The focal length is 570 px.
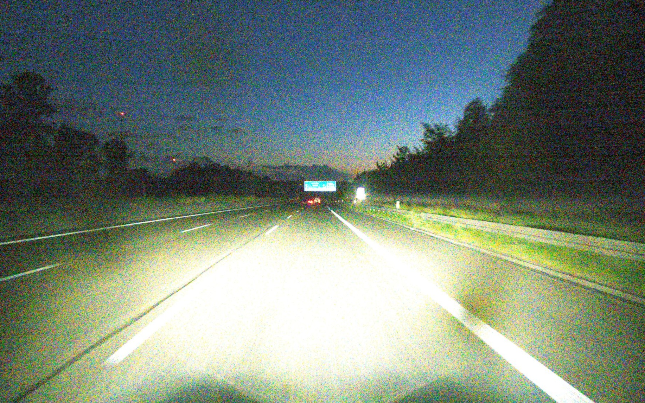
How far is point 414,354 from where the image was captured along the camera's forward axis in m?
5.58

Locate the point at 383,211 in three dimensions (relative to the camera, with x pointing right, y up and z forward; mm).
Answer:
(4888, -789, 45744)

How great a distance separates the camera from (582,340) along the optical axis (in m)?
6.28

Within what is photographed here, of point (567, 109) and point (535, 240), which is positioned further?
point (567, 109)

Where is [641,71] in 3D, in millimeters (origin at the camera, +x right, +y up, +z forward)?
(8822, 3430, 15629)

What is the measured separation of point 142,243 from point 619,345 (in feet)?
47.3

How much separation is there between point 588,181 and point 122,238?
1496 cm

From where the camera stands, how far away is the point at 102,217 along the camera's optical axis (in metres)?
27.4

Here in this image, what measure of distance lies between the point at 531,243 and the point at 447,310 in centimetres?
809

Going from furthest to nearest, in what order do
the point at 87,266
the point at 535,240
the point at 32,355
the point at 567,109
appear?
the point at 567,109
the point at 535,240
the point at 87,266
the point at 32,355

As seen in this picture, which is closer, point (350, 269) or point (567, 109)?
point (350, 269)

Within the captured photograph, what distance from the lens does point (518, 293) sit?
9445 mm

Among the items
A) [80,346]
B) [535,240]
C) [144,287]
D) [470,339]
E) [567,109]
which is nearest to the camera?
[80,346]

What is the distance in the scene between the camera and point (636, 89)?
14655 millimetres

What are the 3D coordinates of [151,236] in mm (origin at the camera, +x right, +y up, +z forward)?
(-6097, -1191, 20226)

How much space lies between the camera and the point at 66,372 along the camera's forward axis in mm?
4854

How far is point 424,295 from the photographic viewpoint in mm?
9040

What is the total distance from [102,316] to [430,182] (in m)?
35.1

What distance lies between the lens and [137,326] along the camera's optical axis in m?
6.59

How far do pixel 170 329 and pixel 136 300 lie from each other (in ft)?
6.34

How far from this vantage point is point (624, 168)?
50.1 ft

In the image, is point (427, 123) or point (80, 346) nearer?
point (80, 346)

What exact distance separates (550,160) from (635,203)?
5.45 m
